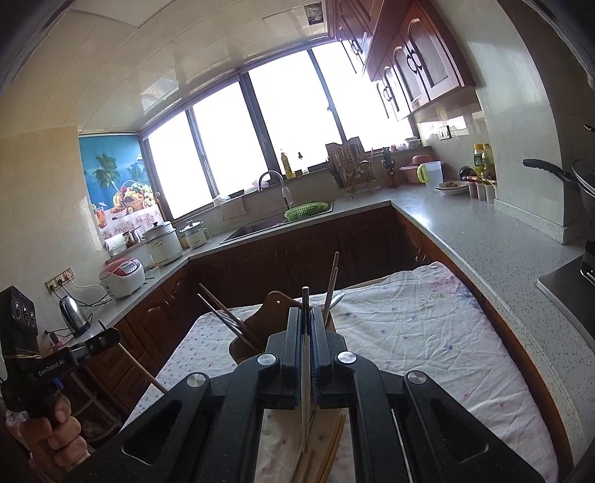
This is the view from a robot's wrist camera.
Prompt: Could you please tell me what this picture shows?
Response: It shows a kitchen seen from a gripper-mounted camera, with a cloth-covered surface in front holding thin sticks and a brown wooden object, and a counter running around it.

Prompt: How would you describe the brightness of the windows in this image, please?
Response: Very bright and overexposed.

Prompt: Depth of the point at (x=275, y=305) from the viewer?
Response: 1 foot.

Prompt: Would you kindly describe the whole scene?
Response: A black gripper reaches over a surface covered with a pale patterned cloth, where thin sticks and a brown wooden object can be seen. Around it is a kitchen with a speckled light counter, dark reddish-brown cabinets, a sink and a row of bright windows. Kitchen appliances stand on the counter to the left, and a hand holds another black device at the left edge.

